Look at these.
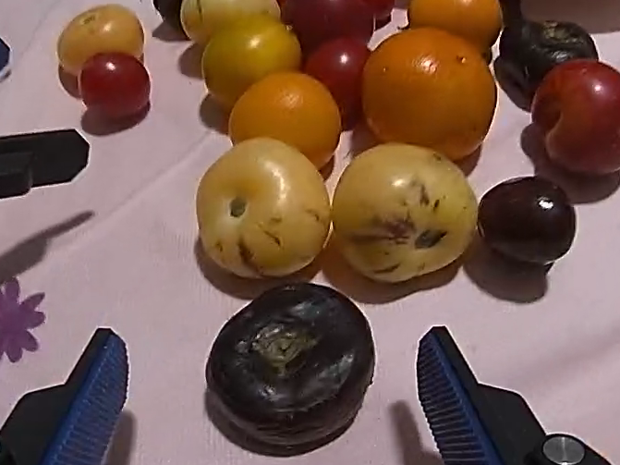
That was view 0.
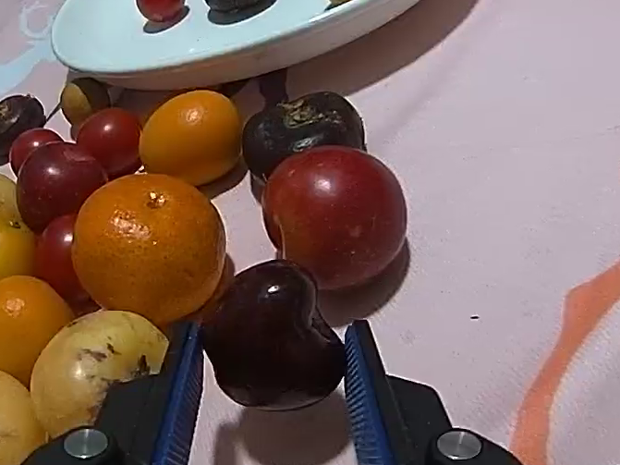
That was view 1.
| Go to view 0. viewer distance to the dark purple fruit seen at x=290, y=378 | 13 cm. |
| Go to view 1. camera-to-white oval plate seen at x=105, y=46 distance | 32 cm. |
